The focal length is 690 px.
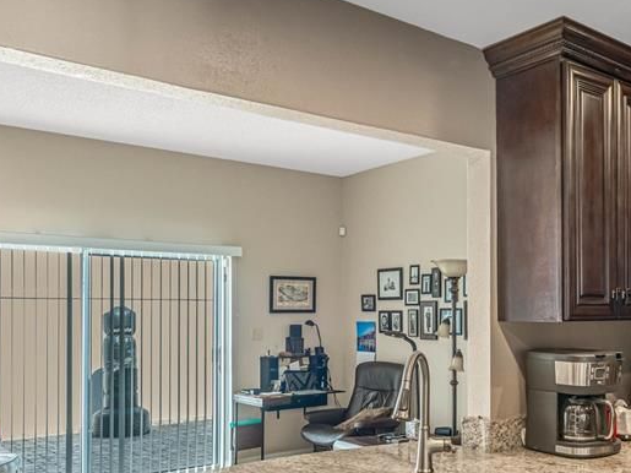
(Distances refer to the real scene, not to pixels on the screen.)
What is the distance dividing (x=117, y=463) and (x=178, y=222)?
2099 mm

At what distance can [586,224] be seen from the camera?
2.53 metres

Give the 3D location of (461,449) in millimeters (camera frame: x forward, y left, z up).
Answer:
(2639, -580, -853)

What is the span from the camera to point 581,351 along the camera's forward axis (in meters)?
2.71

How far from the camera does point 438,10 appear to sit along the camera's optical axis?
8.04 feet

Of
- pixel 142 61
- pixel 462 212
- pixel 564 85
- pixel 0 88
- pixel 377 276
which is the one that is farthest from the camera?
pixel 377 276

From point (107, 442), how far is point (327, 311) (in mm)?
2391

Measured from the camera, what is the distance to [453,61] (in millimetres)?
2723

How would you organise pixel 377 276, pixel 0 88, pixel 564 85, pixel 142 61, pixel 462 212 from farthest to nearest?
pixel 377 276
pixel 462 212
pixel 0 88
pixel 564 85
pixel 142 61

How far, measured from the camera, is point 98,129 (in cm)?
569

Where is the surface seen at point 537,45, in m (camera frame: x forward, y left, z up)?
(2.58, -0.84, 0.72)

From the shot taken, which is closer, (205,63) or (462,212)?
(205,63)

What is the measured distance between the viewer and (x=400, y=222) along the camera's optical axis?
6.45 metres

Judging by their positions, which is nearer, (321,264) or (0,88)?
(0,88)

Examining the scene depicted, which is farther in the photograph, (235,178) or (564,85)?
(235,178)

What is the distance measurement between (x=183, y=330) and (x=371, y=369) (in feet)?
5.68

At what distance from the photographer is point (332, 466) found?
2423 mm

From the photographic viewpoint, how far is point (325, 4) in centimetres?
241

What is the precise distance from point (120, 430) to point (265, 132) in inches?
109

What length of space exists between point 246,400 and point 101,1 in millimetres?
4579

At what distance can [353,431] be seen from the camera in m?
5.62

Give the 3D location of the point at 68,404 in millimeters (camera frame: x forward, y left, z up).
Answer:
(5824, 1942, -1367)

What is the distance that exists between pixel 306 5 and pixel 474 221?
1058 millimetres
